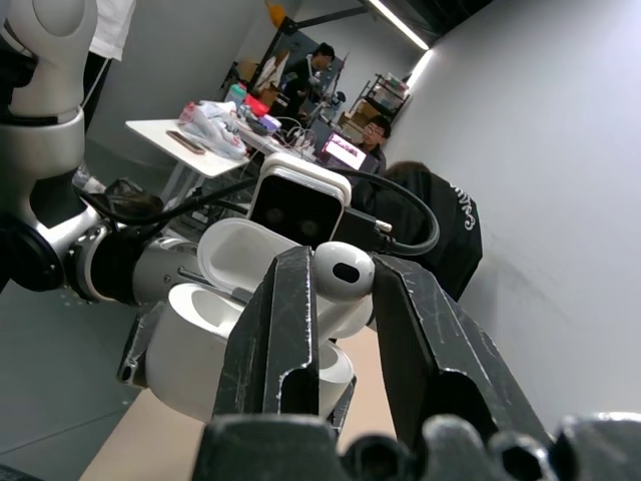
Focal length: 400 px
For the earbud at [341, 269] versus the spot at [230, 401], the deeper object is the earbud at [341, 269].
Taking depth into account, the case at [195, 353] and the earbud at [341, 269] are 5 centimeters apart.
The Euclidean distance from the spot at [190, 410] to the spot at [363, 228] measures 12 centimeters.
In this image, the depth of the case at [195, 353] is roughly 12 centimeters.
Checking the spot at [190, 410] against the spot at [310, 235], the farther from the camera turns out to be the spot at [310, 235].
The spot at [189, 203] has a depth from the camera of 27 centimeters.
The z-distance from the camera to the spot at [537, 287] is 112 centimeters.
From the lens, the spot at [286, 265] is about 9 centimeters away.
